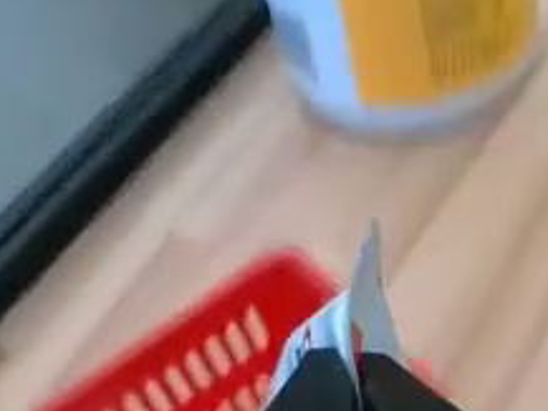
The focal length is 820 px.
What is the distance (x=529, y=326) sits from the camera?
262 mm

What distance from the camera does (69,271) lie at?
330 mm

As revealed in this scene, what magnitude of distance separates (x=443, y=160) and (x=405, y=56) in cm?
4.4

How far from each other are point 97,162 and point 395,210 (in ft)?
0.42

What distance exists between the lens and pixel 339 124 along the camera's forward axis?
0.34 metres

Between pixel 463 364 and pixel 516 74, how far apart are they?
5.14 inches

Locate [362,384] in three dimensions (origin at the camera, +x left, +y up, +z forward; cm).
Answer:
(-1.0, -2.1, 9.3)

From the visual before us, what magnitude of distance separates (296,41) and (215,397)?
0.491 feet

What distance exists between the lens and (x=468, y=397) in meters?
0.25

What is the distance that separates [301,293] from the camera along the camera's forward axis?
22.8 cm

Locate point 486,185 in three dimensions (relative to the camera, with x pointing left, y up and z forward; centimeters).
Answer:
(-7.9, 0.7, 30.6)

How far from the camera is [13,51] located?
218.1 centimetres

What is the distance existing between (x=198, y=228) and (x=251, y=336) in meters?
0.10

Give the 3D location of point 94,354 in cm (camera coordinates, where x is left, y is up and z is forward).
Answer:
(6.6, -5.5, 29.9)

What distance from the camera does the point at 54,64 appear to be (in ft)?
6.87

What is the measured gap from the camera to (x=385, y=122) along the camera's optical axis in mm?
329

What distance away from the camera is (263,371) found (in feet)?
0.81

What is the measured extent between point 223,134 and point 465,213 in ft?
0.38
